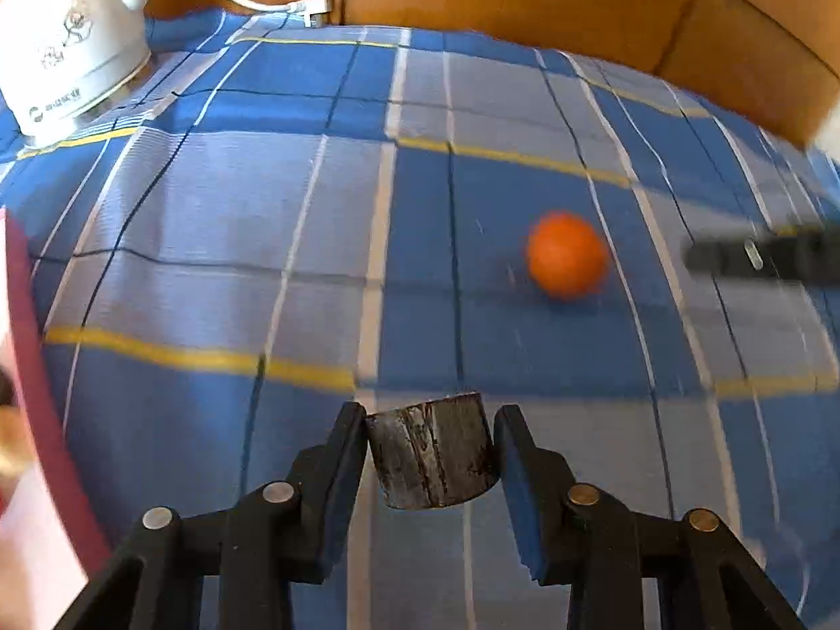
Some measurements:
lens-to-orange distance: 17.1 cm
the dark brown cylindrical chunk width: 3.2 cm
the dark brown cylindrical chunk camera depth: 10.0 cm
